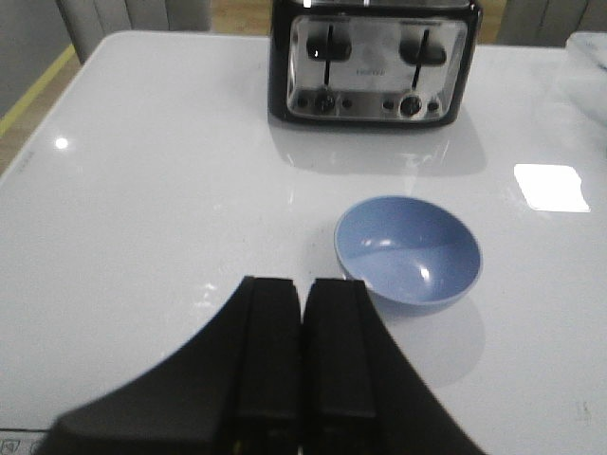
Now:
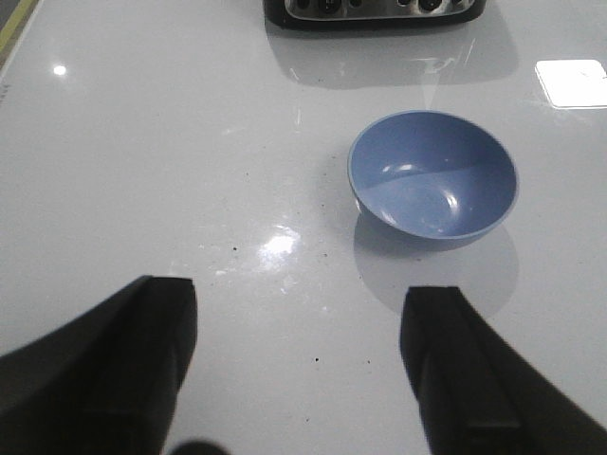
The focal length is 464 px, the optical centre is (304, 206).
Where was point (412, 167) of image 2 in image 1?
[390, 243]
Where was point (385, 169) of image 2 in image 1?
[367, 243]
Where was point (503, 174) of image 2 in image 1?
[469, 253]
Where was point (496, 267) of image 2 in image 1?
[464, 337]
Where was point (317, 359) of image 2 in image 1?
hidden
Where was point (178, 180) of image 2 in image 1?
[181, 243]
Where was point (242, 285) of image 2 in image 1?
hidden
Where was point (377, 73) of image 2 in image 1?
[363, 163]
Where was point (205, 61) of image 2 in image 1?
[214, 143]
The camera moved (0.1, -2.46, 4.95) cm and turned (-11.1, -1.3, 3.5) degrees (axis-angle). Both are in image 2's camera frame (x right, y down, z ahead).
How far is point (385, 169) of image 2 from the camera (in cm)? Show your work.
Match in image 1: (367, 243)
Lens distortion: small
With the camera's turn undone = (367, 243) rotated by (11.1, 1.3, -3.5) degrees = (377, 149)
Shift in y = 149 - 169 = -20 px
Pixels from centre = 149 - 206 = -57 px
Depth = (focal length * move down - pixels from centre * move ahead) / shift = (464 * (-2.46) - (-57) * 4.95) / (-20) = (-1141.44 - (-282.15)) / (-20) = -859.29 / (-20) = 43.0 cm
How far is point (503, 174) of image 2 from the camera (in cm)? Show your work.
Match in image 1: (469, 253)
Lens distortion: small
With the camera's turn undone = (469, 253) rotated by (11.1, 1.3, -3.5) degrees = (481, 152)
Shift in x = 481 - 503 = -22 px
Pixels from centre = 481 - 304 = 177 px
Depth = (focal length * move right - pixels from centre * move ahead) / shift = (464 * 0.1 - 177 * 4.95) / (-22) = (46.4 - 876.15) / (-22) = -829.75 / (-22) = 37.7 cm
